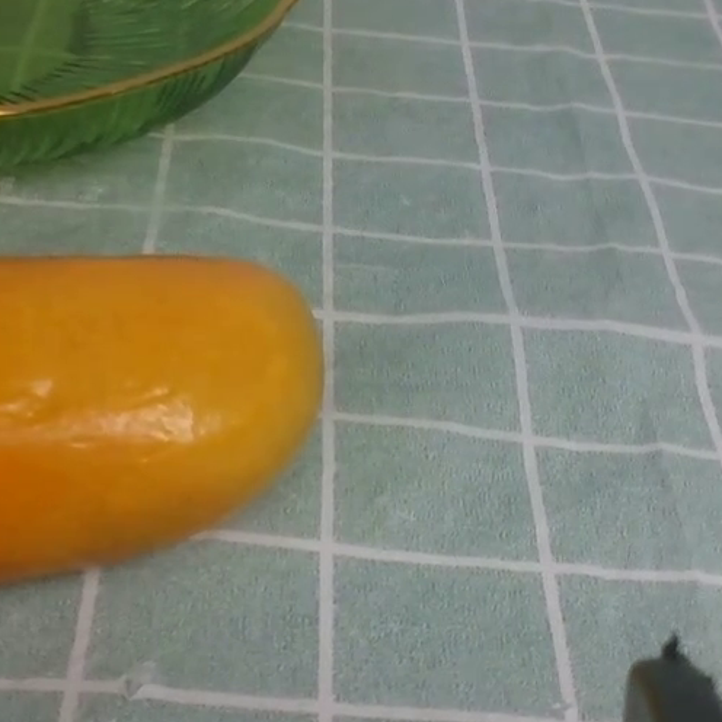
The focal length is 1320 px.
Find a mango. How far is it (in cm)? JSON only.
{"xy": [0, 418], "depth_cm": 23.4}
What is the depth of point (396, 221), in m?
0.374
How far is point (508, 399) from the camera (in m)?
0.322
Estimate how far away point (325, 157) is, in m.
0.395
